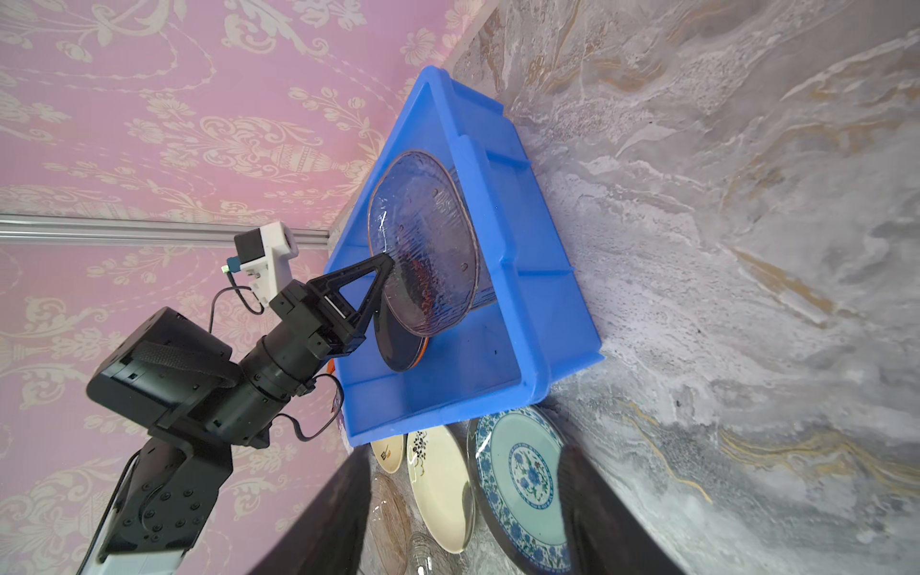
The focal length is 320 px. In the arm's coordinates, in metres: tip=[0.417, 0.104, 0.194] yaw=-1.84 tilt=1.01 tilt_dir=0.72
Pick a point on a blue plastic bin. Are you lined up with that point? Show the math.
Blue plastic bin: pixel (515, 342)
Spot straight below the gripper: (688, 367)
Gap right in the picture ≈ -0.054 m
Gap up in the picture ≈ 0.017 m
Picture right, in the arm's axes = (cos(yaw), sin(yaw)) = (cos(-1.84), sin(-1.84)) = (-0.266, -0.964)
Picture up, in the arm's axes = (-sin(yaw), cos(yaw)) = (0.964, -0.266)
Move = gap right · picture right + gap up · picture up = -0.054 · (-0.266, -0.964) + 0.017 · (0.964, -0.266) = (0.031, 0.048) m
New position = tip + move = (0.417, 0.104) + (0.031, 0.048) = (0.448, 0.152) m
Distance to move = √(0.031² + 0.048²) = 0.057 m
Lined up (within 0.02 m)? 0.057 ≥ 0.02, so no
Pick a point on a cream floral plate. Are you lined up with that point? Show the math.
Cream floral plate: pixel (436, 462)
Spot straight below the gripper: (688, 367)
Gap right in the picture ≈ -0.296 m
Gap up in the picture ≈ -0.176 m
Picture right, in the arm's axes = (cos(yaw), sin(yaw)) = (cos(-1.84), sin(-1.84)) = (-0.266, -0.964)
Picture up, in the arm's axes = (-sin(yaw), cos(yaw)) = (0.964, -0.266)
Move = gap right · picture right + gap up · picture up = -0.296 · (-0.266, -0.964) + (-0.176) · (0.964, -0.266) = (-0.091, 0.332) m
New position = tip + move = (0.417, 0.104) + (-0.091, 0.332) = (0.326, 0.436) m
Distance to move = √((-0.091)² + 0.332²) = 0.344 m
Lined up (within 0.02 m)? 0.344 ≥ 0.02, so no
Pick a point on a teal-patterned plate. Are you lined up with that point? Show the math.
Teal-patterned plate: pixel (512, 440)
Spot straight below the gripper: (688, 367)
Gap right in the picture ≈ -0.154 m
Gap up in the picture ≈ -0.097 m
Picture right, in the arm's axes = (cos(yaw), sin(yaw)) = (cos(-1.84), sin(-1.84)) = (-0.266, -0.964)
Picture up, in the arm's axes = (-sin(yaw), cos(yaw)) = (0.964, -0.266)
Move = gap right · picture right + gap up · picture up = -0.154 · (-0.266, -0.964) + (-0.097) · (0.964, -0.266) = (-0.053, 0.174) m
New position = tip + move = (0.417, 0.104) + (-0.053, 0.174) = (0.364, 0.278) m
Distance to move = √((-0.053)² + 0.174²) = 0.182 m
Lined up (within 0.02 m)? 0.182 ≥ 0.02, so no
